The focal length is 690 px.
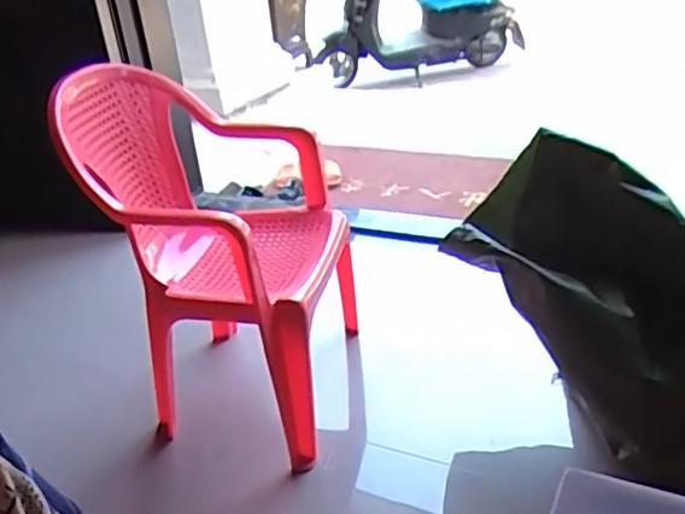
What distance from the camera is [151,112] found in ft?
4.59

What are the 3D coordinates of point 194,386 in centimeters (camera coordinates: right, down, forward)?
(-38.6, 33.9, 180.0)

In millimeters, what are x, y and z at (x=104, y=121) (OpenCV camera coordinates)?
(-449, -256, 1299)

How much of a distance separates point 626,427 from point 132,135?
104.4 cm

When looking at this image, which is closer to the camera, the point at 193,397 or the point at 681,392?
the point at 681,392

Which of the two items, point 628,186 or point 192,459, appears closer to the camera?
point 628,186

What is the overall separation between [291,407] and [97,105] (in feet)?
2.16

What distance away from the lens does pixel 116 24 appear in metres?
2.13

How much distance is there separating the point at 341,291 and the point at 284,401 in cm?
50.7

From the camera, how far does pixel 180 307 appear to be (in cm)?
122.3

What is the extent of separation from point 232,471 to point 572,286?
110.9 centimetres

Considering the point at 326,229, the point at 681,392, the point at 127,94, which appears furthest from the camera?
the point at 326,229

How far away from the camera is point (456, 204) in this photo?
2.77 metres

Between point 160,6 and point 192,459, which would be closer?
point 192,459

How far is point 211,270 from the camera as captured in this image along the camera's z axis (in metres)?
1.39

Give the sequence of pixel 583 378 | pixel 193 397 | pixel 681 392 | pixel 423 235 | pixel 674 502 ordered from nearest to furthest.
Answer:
pixel 674 502 → pixel 681 392 → pixel 583 378 → pixel 193 397 → pixel 423 235

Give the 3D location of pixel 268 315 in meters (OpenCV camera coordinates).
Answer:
(-0.125, 0.099, 1.164)

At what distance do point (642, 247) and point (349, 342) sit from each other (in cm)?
82.9

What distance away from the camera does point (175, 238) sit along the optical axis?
4.323ft

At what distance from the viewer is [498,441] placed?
1.73 m

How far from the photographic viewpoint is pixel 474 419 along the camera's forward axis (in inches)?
72.49

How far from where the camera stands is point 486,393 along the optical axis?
1.81 meters

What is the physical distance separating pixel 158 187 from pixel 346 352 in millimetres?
694
